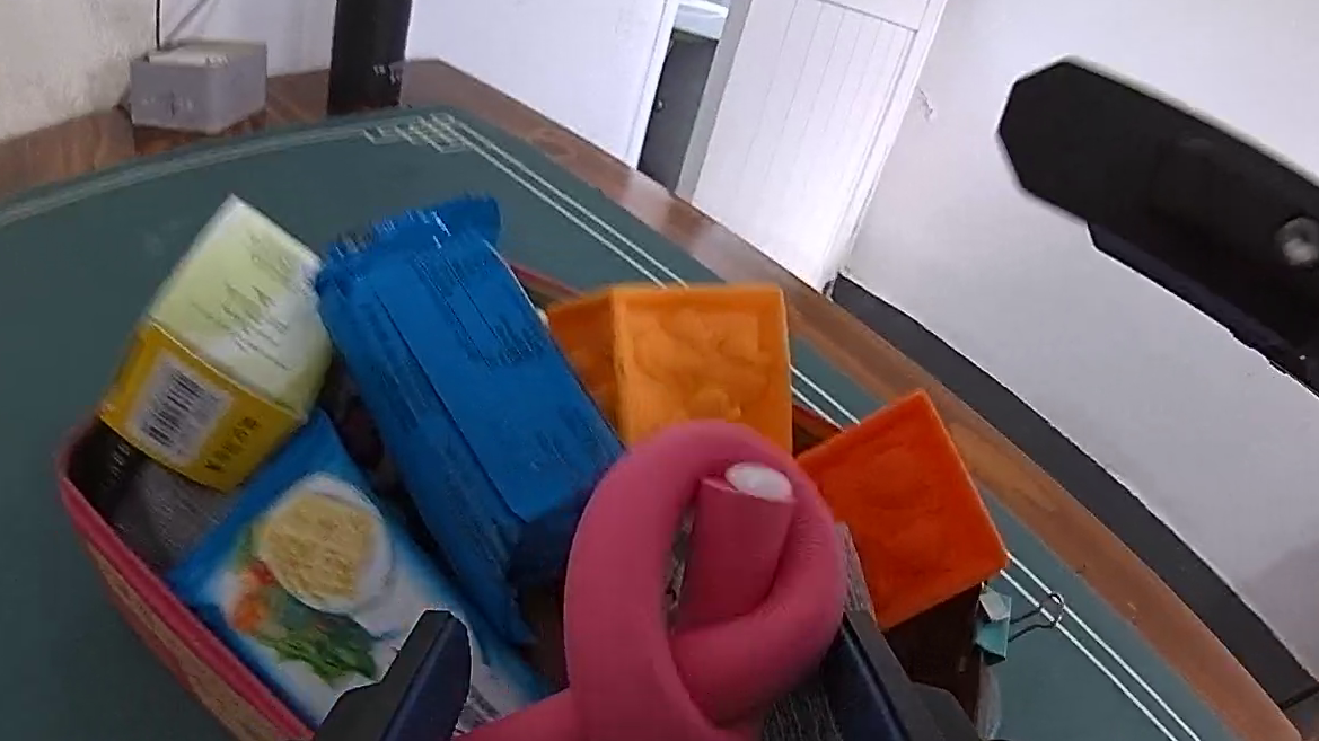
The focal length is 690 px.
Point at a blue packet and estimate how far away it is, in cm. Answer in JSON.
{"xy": [467, 393], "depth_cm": 14.8}
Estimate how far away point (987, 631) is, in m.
0.176
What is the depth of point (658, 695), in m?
0.090
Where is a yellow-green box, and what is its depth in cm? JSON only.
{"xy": [219, 347], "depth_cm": 13.0}
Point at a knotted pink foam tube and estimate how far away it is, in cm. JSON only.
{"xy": [693, 618], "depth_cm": 11.1}
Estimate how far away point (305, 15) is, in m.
0.541
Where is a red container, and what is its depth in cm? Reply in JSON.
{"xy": [123, 556], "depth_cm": 13.0}
